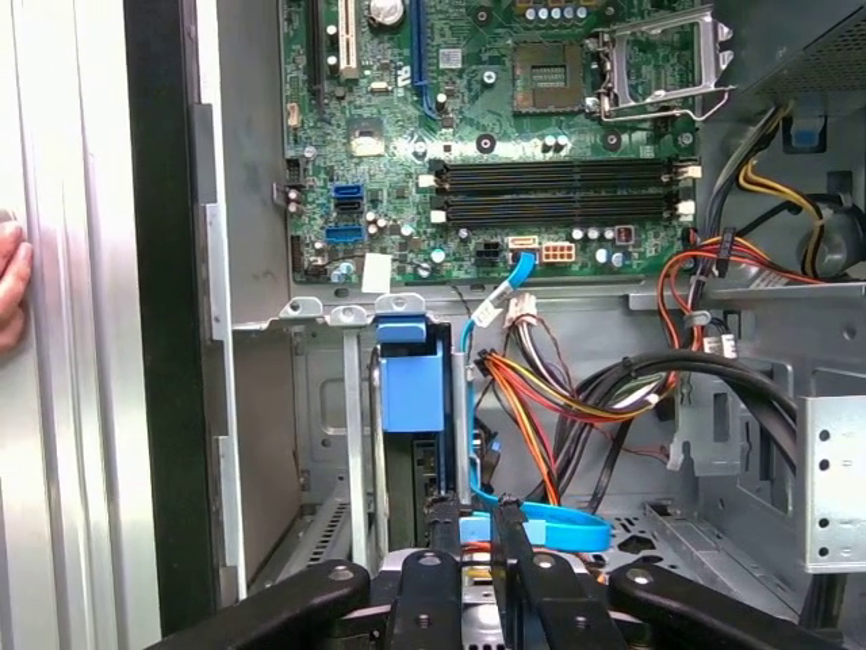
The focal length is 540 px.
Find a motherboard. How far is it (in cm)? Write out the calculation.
Pixel: (452, 149)
Edges: (284, 142), (694, 142)
Size in the image = 694 - 284 = 410 px
Real size: about 24.6 cm
Depth = focal length * real size / size in the image = 540 * 24.6 / 410 = 32.4 cm
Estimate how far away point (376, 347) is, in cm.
19.4
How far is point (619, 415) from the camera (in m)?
0.27
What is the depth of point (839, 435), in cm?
17.8
